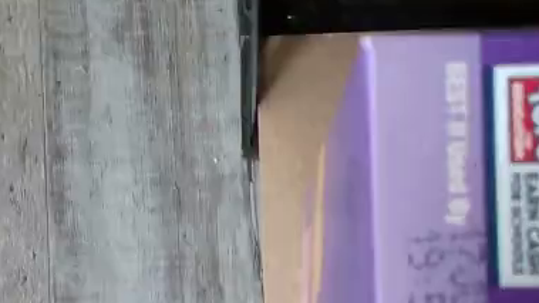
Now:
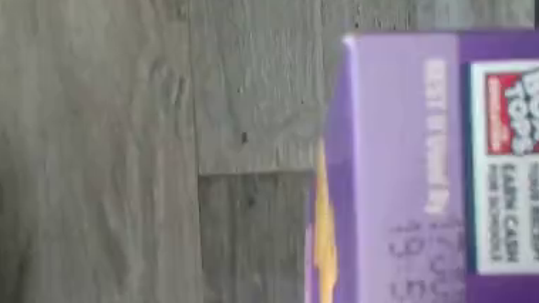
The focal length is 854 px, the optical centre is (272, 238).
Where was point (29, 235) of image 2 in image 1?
out of view
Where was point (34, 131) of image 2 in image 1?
out of view
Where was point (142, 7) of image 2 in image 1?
out of view
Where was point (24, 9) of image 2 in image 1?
out of view
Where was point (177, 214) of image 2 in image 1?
out of view
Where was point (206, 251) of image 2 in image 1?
out of view
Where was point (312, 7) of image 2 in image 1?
out of view
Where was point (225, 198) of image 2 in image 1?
out of view
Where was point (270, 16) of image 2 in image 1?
out of view
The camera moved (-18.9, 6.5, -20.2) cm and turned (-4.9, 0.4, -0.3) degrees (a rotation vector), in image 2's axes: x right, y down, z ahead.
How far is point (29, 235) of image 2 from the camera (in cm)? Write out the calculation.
Match in image 1: out of view, so can't triangulate
Estimated depth ~ 55.5 cm
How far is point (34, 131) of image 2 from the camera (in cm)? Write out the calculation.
Match in image 1: out of view, so can't triangulate
Estimated depth ~ 55.4 cm
